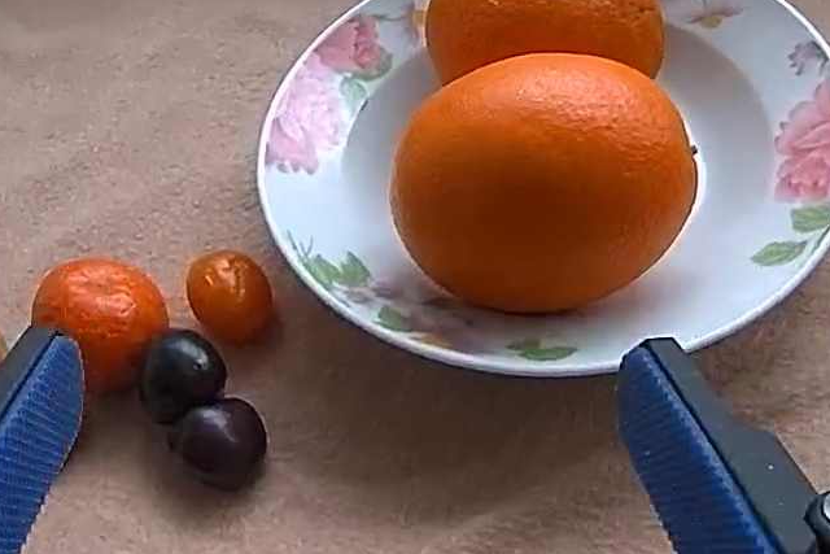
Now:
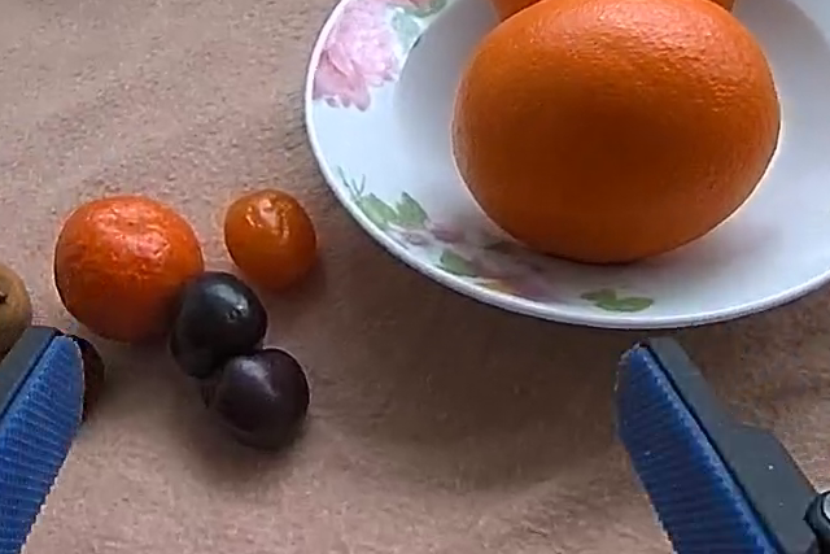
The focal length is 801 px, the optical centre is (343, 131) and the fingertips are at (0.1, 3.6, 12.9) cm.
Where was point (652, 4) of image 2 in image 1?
[570, 75]
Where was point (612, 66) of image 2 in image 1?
[529, 138]
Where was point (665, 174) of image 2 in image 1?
[583, 234]
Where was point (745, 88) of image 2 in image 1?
[657, 152]
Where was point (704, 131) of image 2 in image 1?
[617, 195]
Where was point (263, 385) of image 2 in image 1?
[223, 432]
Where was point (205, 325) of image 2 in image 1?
[169, 376]
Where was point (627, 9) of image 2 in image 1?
[545, 82]
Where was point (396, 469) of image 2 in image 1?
[347, 506]
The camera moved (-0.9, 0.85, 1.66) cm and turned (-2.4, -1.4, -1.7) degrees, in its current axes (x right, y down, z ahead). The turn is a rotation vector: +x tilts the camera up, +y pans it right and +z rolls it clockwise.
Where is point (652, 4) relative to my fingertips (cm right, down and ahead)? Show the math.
Match in image 1: (570, 75)
Lens distortion: too large to triangulate
Estimated depth ~ 16.0 cm
Right of the camera ~ 6.6 cm
Down from the camera ~ -2.7 cm
Offset = (right, down, depth) - fingertips = (6.6, -2.7, 16.0) - (0.1, 3.6, 12.9) = (6.5, -6.3, 3.1) cm
Would closing now pinch that exact spot? no
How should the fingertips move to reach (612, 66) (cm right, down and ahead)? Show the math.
Match in image 1: (529, 138)
Lens distortion: too large to triangulate
Estimated depth ~ 15.3 cm
Right of the camera ~ 5.4 cm
Down from the camera ~ -1.3 cm
Offset = (right, down, depth) - fingertips = (5.4, -1.3, 15.3) - (0.1, 3.6, 12.9) = (5.3, -4.9, 2.4) cm
Would closing now pinch that exact spot? no
